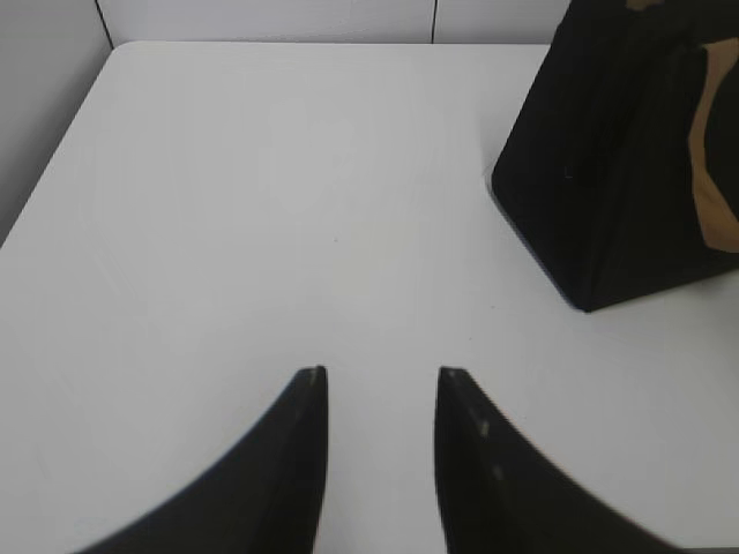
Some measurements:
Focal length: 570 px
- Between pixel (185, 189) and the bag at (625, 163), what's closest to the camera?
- It looks like the bag at (625, 163) is nearer.
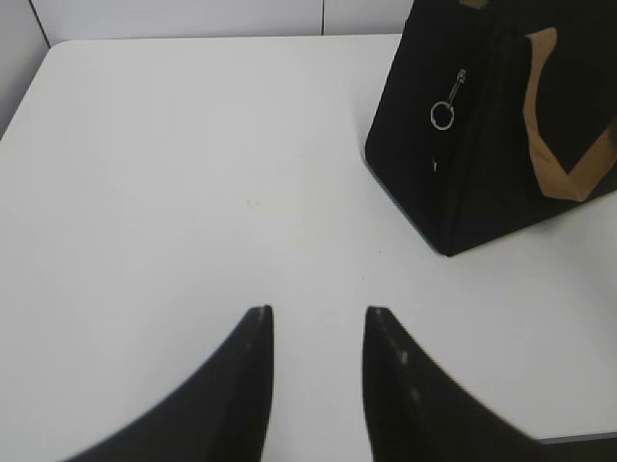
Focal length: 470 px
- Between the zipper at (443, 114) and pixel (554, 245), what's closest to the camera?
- It looks like the zipper at (443, 114) is nearer.
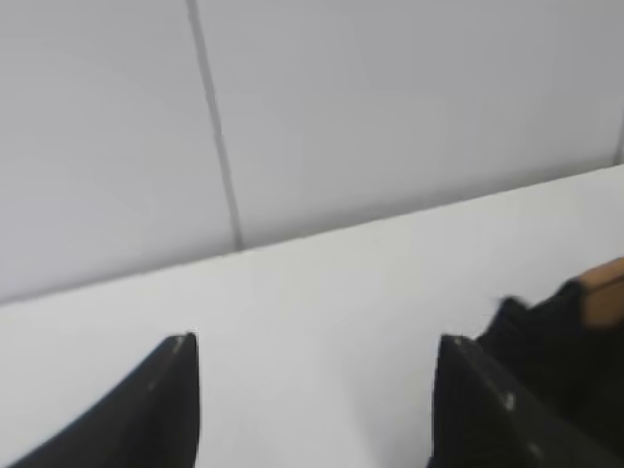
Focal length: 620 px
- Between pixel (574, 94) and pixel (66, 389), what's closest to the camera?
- It looks like pixel (66, 389) is nearer.
